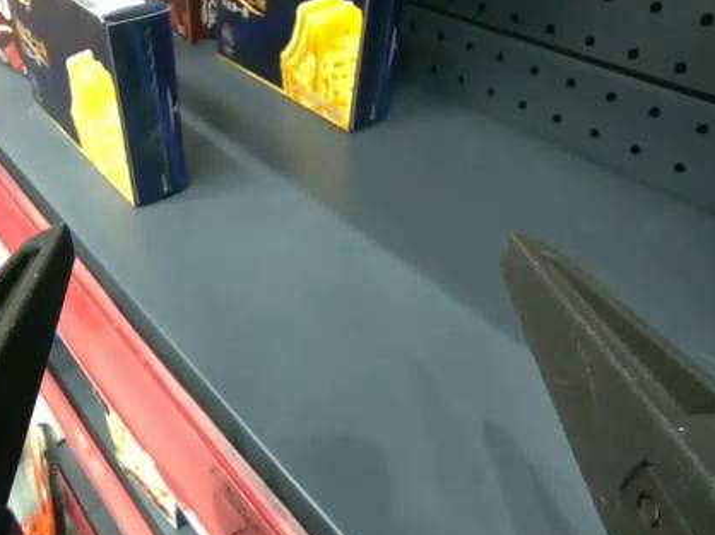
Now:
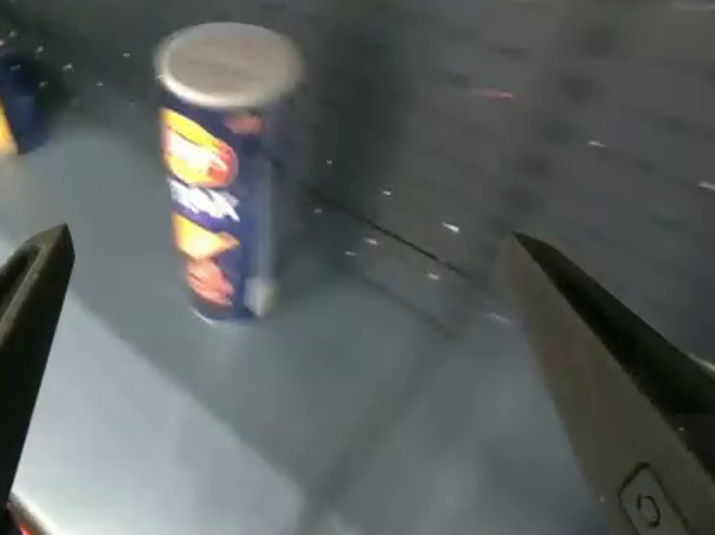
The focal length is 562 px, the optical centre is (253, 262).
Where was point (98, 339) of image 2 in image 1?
hidden
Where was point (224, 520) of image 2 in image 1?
out of view
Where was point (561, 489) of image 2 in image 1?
out of view
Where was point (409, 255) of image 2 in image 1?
out of view
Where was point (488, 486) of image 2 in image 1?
out of view
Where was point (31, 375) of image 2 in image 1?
on the gripper
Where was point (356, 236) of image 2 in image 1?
out of view
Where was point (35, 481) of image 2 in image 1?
out of view
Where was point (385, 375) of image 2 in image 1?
out of view
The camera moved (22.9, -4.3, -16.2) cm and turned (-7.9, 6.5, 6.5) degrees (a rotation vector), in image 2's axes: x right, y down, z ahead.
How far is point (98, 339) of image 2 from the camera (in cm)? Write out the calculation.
In image 1: hidden, so can't triangulate
Depth ≈ 40.9 cm
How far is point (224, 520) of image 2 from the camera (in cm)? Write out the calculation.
In image 1: out of view, so can't triangulate
Depth ≈ 33.2 cm
